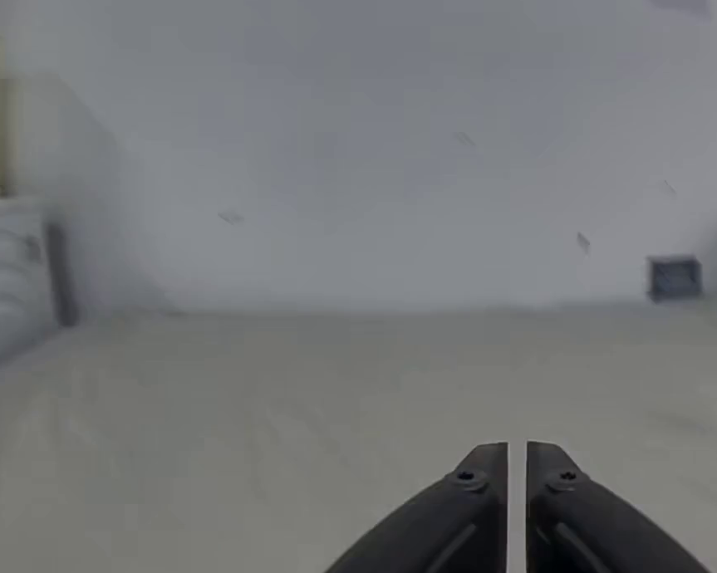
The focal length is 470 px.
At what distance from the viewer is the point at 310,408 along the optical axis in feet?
2.49

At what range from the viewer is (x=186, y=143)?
1284 millimetres

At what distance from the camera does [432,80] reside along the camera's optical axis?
1168 millimetres

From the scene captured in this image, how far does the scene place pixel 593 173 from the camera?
1168 mm

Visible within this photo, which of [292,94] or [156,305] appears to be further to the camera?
[156,305]

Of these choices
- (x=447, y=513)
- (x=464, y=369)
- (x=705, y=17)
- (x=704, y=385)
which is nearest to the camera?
(x=447, y=513)

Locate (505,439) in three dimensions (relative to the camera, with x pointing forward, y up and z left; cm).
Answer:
(61.7, -21.7, -19.3)

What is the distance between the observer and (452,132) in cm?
119.3

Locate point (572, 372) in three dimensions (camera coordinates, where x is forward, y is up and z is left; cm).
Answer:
(79.2, -16.5, -38.0)

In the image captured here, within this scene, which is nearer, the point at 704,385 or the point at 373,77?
the point at 704,385

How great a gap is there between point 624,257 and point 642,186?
22.0 centimetres

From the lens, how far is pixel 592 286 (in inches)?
48.46

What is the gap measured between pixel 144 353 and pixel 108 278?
0.53 meters

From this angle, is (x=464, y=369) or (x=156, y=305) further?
(x=156, y=305)

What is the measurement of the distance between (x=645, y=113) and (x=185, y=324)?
1401 millimetres

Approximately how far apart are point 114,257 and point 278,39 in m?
0.81

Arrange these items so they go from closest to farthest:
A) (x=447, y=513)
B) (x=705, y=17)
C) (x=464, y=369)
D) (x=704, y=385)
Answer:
(x=447, y=513) < (x=704, y=385) < (x=464, y=369) < (x=705, y=17)

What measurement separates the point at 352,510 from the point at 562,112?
3.653 ft

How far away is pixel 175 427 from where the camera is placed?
71.0cm

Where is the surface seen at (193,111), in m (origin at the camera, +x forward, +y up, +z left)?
(1.262, 0.468, 0.492)

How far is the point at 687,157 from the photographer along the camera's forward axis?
111.7cm

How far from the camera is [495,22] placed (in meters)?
1.11

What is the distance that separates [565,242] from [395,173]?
51.0cm
